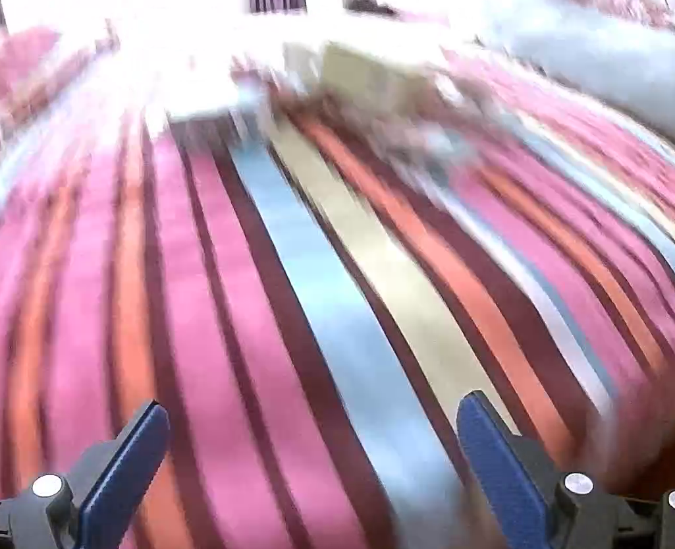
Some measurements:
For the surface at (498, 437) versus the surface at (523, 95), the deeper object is the surface at (523, 95).
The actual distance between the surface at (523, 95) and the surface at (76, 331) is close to 601 millimetres.
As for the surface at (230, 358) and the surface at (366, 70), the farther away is the surface at (366, 70).
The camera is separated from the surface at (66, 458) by 131 millimetres.
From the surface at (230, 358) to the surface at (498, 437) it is 125 millimetres.
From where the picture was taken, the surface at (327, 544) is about 128 millimetres away.
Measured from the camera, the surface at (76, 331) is 180 millimetres away.
